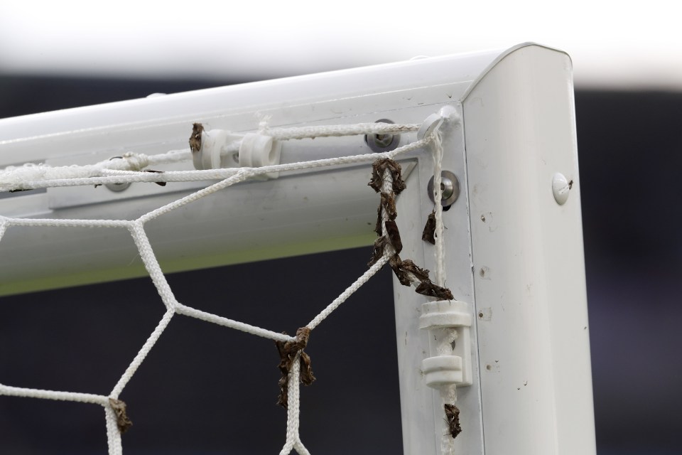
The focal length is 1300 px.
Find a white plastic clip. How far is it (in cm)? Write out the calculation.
Pixel: (447, 343)
Edge pixels: (445, 300), (449, 384)
Span in pixels = sqrt((449 - 445)^2 + (384 - 300)^2) = 84 px
Physical span ≈ 5.8 cm
Depth = focal length * physical span / span in pixels = 1300 * 5.8 / 84 = 89.8 cm
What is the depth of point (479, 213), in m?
0.91
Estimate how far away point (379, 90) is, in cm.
96.6
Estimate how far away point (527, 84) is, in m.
0.91
